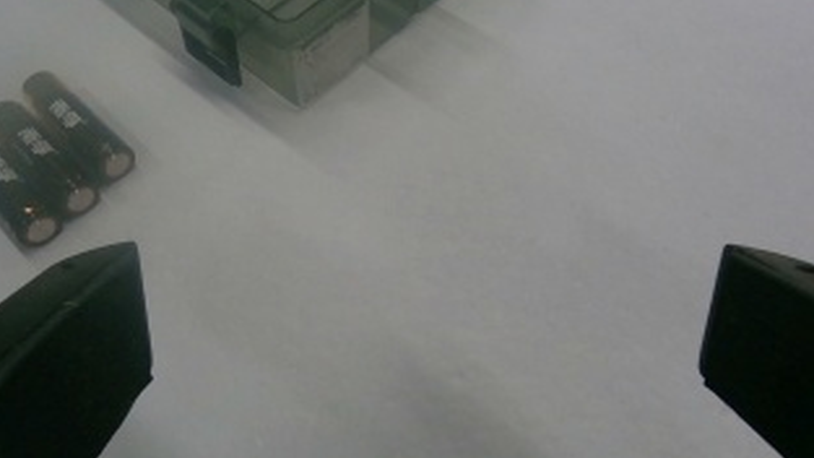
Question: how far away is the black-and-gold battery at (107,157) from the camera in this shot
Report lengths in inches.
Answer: 7.2 in

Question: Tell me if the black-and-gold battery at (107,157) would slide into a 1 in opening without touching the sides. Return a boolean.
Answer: true

